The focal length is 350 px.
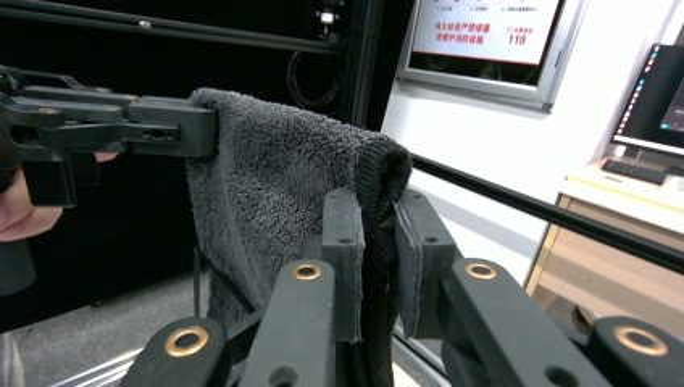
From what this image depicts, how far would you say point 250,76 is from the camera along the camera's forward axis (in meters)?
1.207

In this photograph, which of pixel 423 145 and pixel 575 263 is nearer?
pixel 575 263

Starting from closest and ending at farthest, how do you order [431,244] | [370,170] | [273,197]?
1. [431,244]
2. [370,170]
3. [273,197]

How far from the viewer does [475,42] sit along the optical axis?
4.073 ft

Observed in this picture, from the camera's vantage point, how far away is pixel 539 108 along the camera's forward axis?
44.29 inches

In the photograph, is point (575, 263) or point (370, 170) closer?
point (370, 170)

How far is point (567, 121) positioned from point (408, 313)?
1234 millimetres

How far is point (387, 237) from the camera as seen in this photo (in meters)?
0.102

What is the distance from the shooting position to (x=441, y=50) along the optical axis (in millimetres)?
1342

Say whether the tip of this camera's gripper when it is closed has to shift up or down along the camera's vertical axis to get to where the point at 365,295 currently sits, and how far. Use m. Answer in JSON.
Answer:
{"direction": "down", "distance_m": 0.022}

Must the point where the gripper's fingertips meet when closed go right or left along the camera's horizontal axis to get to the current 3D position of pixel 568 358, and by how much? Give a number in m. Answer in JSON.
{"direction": "right", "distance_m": 0.024}

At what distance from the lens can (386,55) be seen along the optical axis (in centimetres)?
131.9

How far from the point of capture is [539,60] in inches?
43.45

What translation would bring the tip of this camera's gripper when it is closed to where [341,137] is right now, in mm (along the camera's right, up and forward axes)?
(-9, 26, 12)

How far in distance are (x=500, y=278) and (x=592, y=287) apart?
1.366 meters

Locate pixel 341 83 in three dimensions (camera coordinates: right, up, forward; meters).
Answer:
(0.000, 0.433, 1.376)

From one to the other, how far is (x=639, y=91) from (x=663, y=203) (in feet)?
1.755

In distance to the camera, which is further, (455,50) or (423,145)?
(423,145)

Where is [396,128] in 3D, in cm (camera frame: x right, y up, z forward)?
(24.6, 29.3, 158.0)

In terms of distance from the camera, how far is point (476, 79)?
4.112ft

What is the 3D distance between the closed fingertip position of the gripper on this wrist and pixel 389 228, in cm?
1.1

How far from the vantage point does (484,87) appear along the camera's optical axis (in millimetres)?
1237

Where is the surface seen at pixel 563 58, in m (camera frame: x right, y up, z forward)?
(0.670, 0.405, 1.048)

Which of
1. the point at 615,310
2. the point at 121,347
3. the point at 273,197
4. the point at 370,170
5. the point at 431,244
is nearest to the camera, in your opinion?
the point at 431,244

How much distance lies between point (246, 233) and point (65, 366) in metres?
1.393

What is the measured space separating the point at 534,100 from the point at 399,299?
1242 millimetres

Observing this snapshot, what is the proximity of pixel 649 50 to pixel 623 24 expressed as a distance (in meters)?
0.293
